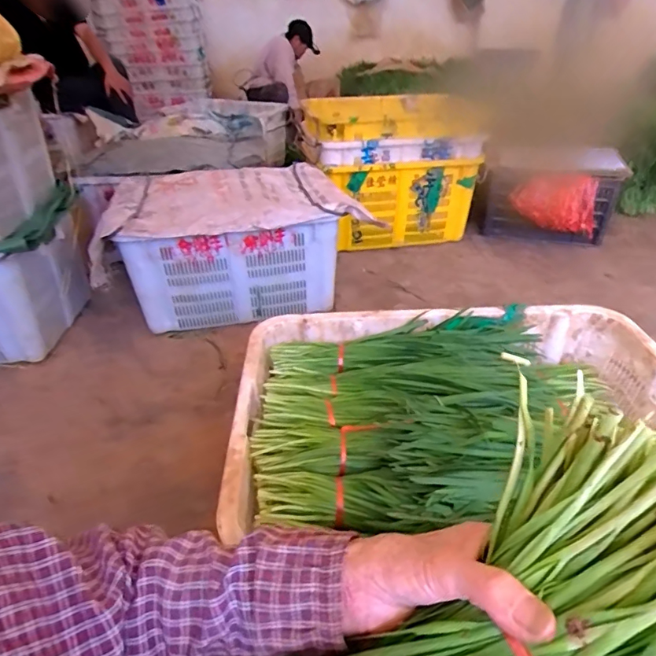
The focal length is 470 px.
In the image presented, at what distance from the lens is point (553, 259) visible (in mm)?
1717

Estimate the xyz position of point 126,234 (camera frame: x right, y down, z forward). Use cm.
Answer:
(-50.9, -23.5, 117.4)

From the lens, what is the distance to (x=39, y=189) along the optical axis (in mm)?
1258

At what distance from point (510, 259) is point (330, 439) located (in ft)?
4.349

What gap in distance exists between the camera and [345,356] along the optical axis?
809 millimetres

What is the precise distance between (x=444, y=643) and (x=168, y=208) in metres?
1.229

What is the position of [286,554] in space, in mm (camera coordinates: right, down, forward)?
(-26, 142, 292)

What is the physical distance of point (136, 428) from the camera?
111.5 centimetres

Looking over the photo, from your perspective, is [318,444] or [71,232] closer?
[318,444]

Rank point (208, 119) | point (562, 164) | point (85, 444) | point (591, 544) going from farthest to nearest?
point (208, 119) > point (562, 164) > point (85, 444) > point (591, 544)

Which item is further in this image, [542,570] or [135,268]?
[135,268]

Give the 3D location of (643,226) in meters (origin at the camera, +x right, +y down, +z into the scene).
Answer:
(1.348, -0.436, 1.990)

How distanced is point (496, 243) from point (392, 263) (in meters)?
0.461

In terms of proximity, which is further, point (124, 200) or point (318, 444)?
point (124, 200)

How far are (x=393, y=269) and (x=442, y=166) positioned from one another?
1.394ft

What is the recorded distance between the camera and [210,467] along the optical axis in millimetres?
1078

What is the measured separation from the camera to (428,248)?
1932 mm

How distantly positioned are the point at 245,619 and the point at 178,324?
119.8 cm

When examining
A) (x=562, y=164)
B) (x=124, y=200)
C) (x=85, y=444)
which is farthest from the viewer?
(x=562, y=164)

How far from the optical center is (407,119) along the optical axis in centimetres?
162.5

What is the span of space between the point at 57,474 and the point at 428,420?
0.840m

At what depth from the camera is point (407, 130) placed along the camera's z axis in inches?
64.43

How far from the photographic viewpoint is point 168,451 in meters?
1.052
